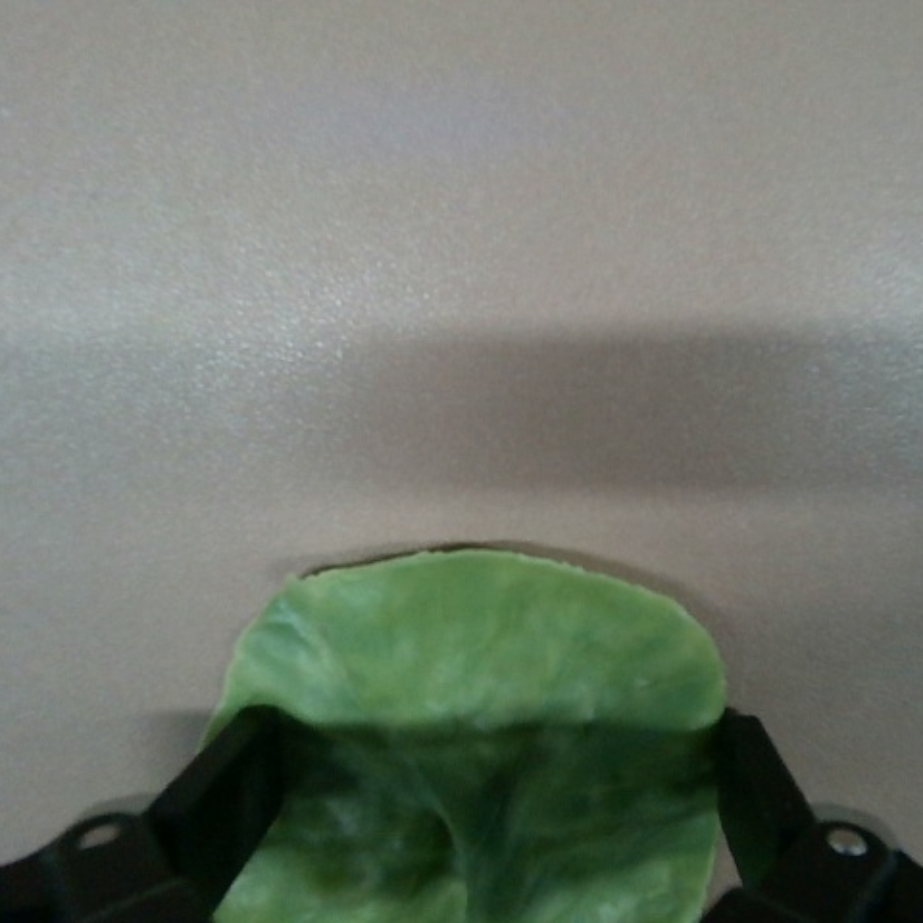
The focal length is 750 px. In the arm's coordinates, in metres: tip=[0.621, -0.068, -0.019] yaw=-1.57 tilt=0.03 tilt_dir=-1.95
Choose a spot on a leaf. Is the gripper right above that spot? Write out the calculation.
Leaf: pixel (475, 664)
Where the gripper would land: (501, 751)
Gap right in the picture ≈ -0.003 m
Gap up in the picture ≈ 0.028 m
Picture right, in the arm's axes = (cos(yaw), sin(yaw)) = (cos(-1.57), sin(-1.57)) = (0.001, -1.000)
Picture up, in the arm's axes = (-sin(yaw), cos(yaw)) = (1.000, 0.001)
Move = gap right × picture right + gap up × picture up = -0.003 × (0.001, -1.000) + 0.028 × (1.000, 0.001) = (0.028, 0.003) m
Target = tip + move = (0.621, -0.068) + (0.028, 0.003) = (0.649, -0.065) m
Distance to move = √(0.028² + 0.003²) = 0.028 m
Lined up (within 0.02 m)? 0.028 ≥ 0.02, so no
